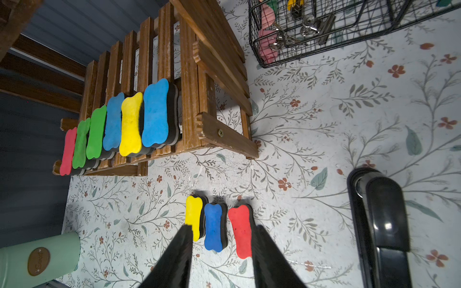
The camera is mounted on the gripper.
How far ahead of the fingertips is the yellow eraser @ (x=130, y=144), measured along the gripper's pointing direction (centimetres)?

~10.3 cm.

Is 9 cm more than the distance from the fingertips to the blue eraser @ (x=215, y=210)? Return a boolean.

False

You're trying to reach the yellow eraser @ (x=130, y=144). Move left or right?

Left.

Side offset from my fingertips to the red eraser @ (x=240, y=213) (centimetres)?

Right by 2.8 cm.

Along the gripper's pointing direction, would the red eraser @ (x=240, y=213) lie beyond a 5.3 cm advance? Return a boolean.

True

